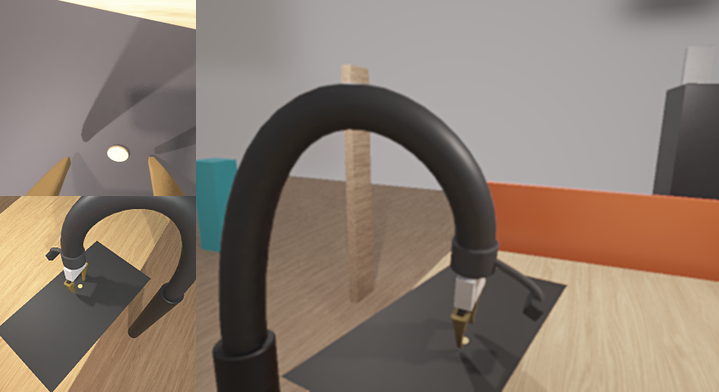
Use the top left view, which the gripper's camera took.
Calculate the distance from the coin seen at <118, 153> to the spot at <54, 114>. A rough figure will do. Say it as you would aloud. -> Six centimetres
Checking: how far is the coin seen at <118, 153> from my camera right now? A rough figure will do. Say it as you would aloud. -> Thirteen centimetres
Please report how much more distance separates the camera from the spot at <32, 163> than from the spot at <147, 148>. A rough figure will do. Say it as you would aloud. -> Five centimetres
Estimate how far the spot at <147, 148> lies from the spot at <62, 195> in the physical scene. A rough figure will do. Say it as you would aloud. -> Thirteen centimetres
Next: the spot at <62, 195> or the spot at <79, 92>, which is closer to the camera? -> The spot at <79, 92>
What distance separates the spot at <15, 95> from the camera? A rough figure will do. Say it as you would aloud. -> Thirteen centimetres
